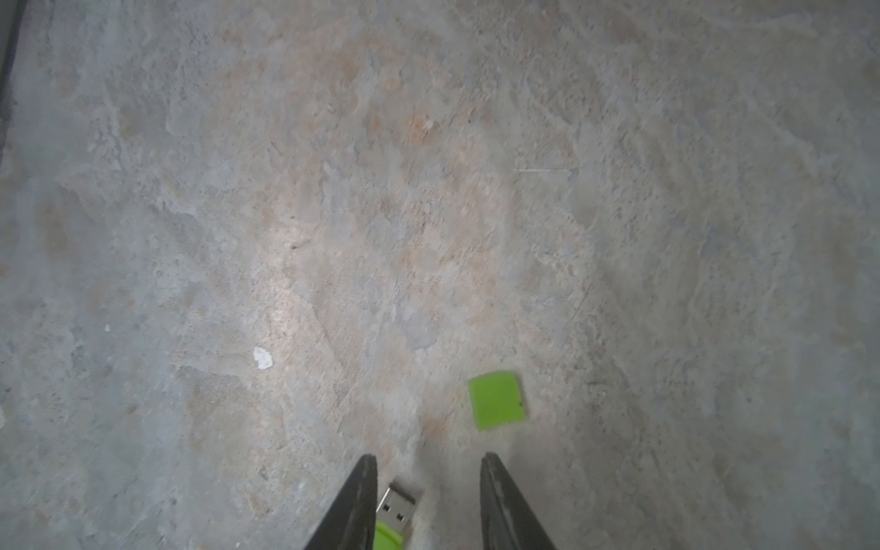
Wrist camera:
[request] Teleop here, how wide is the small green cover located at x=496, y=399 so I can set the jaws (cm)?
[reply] 2.0 cm.
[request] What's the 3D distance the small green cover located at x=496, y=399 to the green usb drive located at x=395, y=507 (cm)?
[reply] 5.5 cm.
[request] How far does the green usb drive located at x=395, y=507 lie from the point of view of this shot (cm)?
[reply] 12.1 cm.
